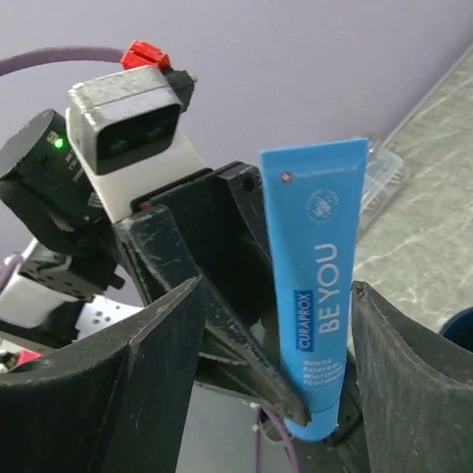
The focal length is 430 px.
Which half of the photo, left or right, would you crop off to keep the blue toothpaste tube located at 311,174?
left

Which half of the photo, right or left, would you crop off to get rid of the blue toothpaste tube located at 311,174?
right

